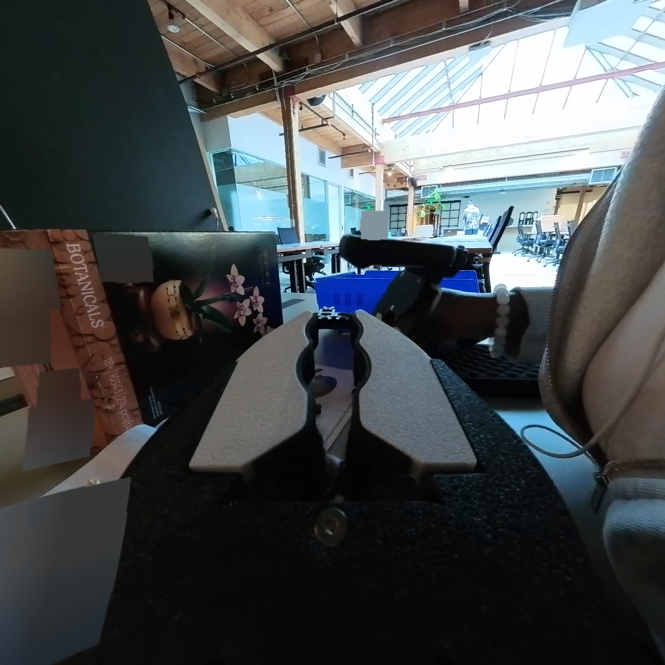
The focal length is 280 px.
As for the point at column 650, row 416 and the flower-printed box located at column 201, row 298, the farther away is the flower-printed box located at column 201, row 298.
Of the point at column 248, row 227 and the point at column 543, row 416, the lower depth value goes to the point at column 543, row 416.
The distance between the lens and the point at column 444, row 73 is 4345 millimetres.
From the lens, the point at column 413, row 621 is about 40 millimetres away.
When the point at column 552, row 67 and the point at column 162, row 394 are compared by camera distance, the farther is the point at column 552, row 67.
As the crow flies, the flower-printed box located at column 201, row 298 to the point at column 248, row 227 is 5084 millimetres.
